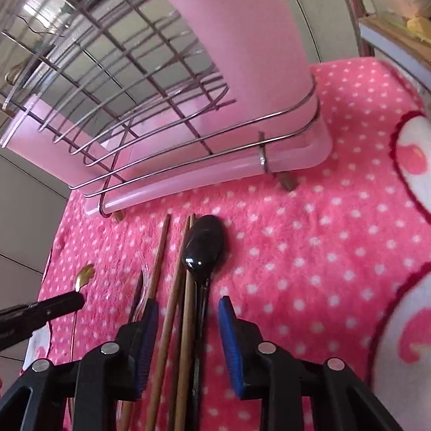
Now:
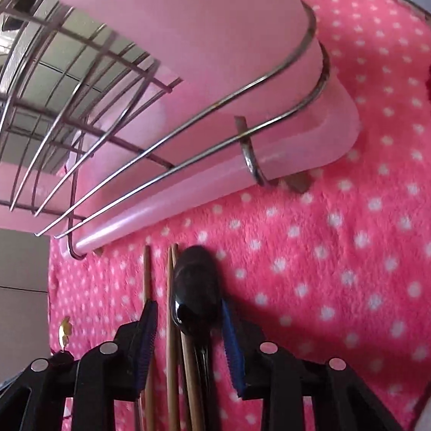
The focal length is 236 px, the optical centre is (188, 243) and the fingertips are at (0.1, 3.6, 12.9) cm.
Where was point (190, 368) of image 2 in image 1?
[188, 309]
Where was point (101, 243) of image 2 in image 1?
[129, 204]
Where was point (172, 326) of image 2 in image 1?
[180, 268]
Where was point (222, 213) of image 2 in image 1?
[233, 196]
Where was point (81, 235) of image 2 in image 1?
[111, 197]
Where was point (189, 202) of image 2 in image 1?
[212, 180]
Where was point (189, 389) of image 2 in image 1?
[184, 330]
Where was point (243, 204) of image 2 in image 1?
[249, 192]
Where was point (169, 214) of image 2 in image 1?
[193, 186]
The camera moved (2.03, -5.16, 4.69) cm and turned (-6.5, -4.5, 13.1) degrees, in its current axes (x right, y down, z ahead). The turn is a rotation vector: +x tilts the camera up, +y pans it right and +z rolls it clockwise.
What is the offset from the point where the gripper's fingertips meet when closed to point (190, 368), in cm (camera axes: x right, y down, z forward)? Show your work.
In image 1: (188, 309)
Lens distortion: too large to triangulate
Depth ≈ 12.2 cm
Right of the camera ≈ 0.1 cm
Down from the camera ≈ 7.2 cm
From the fingertips = (right, down, depth) - fingertips = (0.1, 7.2, 12.2) - (0.1, 3.6, 12.9) = (0.0, 3.6, -0.7) cm
Would closing now pinch that exact spot? no
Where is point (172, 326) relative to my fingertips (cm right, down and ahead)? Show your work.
In image 1: (180, 268)
Lens distortion: small
Without the rotation = (180, 268) rotated by (6.5, 4.5, -13.1) degrees = (201, 240)
Disparity in y = 240 - 326 = -86 px
Pixels from centre = 240 - 243 = -3 px
Depth = (focal length · move down - pixels from centre · move ahead) / disparity = (236 · (-5.16) - (-3) · 4.69) / (-86) = (-1217.76 - (-14.07)) / (-86) = -1203.69 / (-86) = 14.0 cm
Right of the camera ≈ -1.0 cm
Down from the camera ≈ 5.2 cm
From the fingertips = (right, down, depth) - fingertips = (-1.0, 5.2, 14.0) - (0.1, 3.6, 12.9) = (-1.1, 1.6, 1.1) cm
Would closing now pinch that exact spot? no
